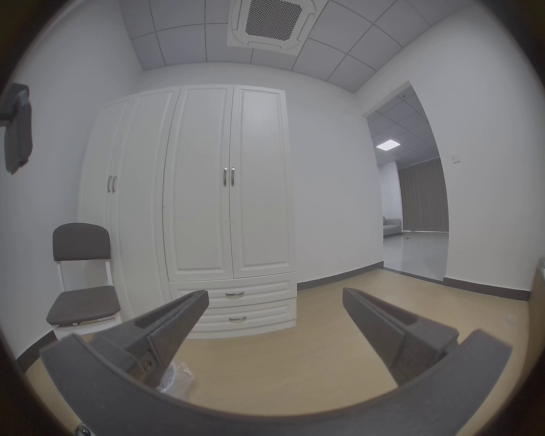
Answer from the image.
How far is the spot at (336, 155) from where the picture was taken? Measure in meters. About 1.7 m.
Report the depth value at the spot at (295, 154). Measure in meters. About 1.5 m.
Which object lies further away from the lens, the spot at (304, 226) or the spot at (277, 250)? The spot at (304, 226).
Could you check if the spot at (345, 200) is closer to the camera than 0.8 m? No.
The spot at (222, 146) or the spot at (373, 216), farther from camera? The spot at (373, 216).
